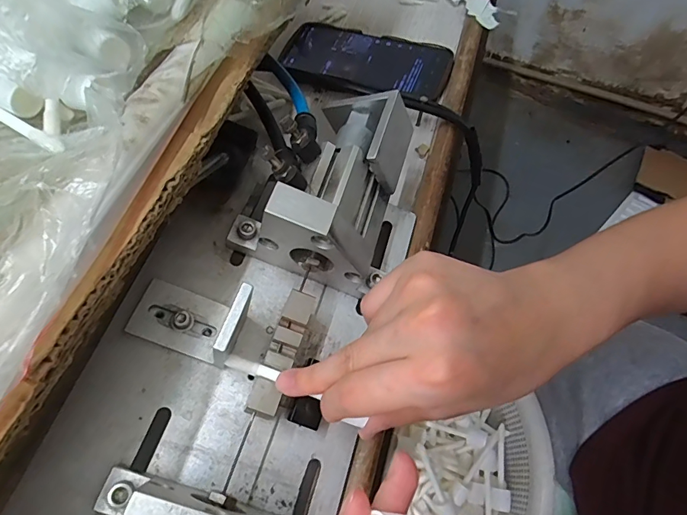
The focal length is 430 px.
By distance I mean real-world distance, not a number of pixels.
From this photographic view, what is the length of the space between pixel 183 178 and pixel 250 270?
8.8 cm

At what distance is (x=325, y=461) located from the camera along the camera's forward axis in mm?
251

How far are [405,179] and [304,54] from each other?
7.25 inches

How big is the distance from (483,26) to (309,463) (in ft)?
1.498

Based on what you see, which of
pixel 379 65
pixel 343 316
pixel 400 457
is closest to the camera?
pixel 400 457

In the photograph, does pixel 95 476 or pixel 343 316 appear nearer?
pixel 95 476

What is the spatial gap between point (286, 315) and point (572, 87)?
1446mm

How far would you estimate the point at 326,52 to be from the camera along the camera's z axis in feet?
1.453

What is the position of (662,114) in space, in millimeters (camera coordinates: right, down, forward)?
(914, -410, 1231)

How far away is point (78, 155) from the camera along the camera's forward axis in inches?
7.06

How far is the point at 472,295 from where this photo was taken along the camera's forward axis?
18.6 centimetres

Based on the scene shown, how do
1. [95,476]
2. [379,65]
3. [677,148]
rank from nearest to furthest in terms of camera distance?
[95,476]
[379,65]
[677,148]

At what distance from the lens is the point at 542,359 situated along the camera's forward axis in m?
0.192

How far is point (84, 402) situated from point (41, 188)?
0.125 metres

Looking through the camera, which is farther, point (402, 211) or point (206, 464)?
point (402, 211)

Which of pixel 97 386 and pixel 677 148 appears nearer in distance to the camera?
pixel 97 386

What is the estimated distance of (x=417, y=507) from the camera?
0.435m

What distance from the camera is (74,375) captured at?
0.798ft

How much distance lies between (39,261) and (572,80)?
153.0cm

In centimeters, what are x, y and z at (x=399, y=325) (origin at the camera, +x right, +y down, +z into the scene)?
(2.4, 2.9, 18.1)

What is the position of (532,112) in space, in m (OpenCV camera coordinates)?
(0.609, -0.469, 1.387)

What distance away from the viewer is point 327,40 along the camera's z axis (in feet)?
1.484

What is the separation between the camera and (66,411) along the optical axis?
227 mm
